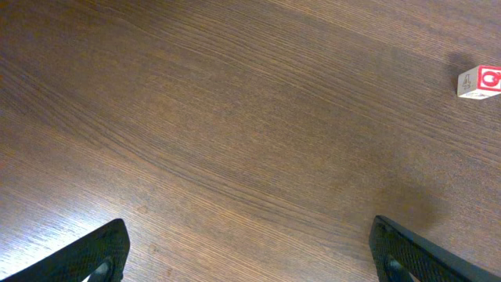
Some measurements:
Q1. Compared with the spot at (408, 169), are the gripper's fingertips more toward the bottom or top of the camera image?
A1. The gripper's fingertips are nearer the bottom of the camera image than the spot at (408, 169).

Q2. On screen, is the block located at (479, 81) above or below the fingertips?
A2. In the shot, the block located at (479, 81) is above the fingertips.

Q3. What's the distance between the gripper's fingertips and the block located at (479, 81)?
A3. The fingertips are 13.7 in from the block located at (479, 81).

